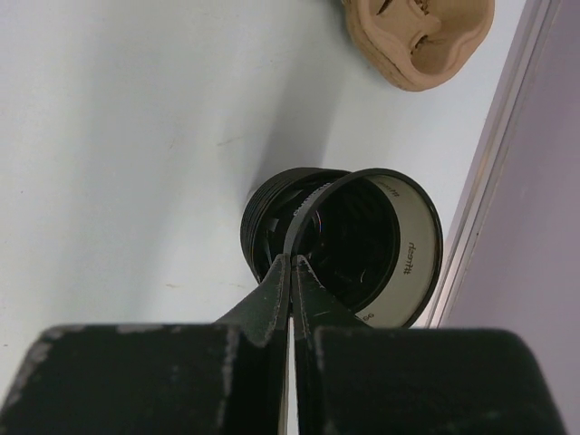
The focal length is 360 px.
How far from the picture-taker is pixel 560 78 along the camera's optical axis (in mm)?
381

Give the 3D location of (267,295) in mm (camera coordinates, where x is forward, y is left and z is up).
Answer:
(97, 7, -21)

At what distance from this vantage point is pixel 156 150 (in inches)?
11.75

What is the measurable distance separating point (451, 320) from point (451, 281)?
2.07 inches

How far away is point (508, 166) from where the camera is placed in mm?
413

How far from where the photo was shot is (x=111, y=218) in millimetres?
300

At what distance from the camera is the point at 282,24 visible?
0.995 feet

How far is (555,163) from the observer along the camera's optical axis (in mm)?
367

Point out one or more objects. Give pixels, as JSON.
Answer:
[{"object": "tilted lid", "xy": [367, 249]}, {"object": "black ribbed cup", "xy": [265, 227]}]

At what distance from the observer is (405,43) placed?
30.6 cm

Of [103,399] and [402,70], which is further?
[402,70]

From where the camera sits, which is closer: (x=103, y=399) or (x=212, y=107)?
(x=103, y=399)

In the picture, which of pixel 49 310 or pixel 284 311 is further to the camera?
pixel 49 310

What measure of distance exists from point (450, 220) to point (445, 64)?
0.175 m

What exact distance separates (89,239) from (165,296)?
0.268 ft

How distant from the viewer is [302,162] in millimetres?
332

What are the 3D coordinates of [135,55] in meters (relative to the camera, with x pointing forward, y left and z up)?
(0.281, 0.127, 0.131)

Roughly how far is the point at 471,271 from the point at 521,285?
6.3 centimetres
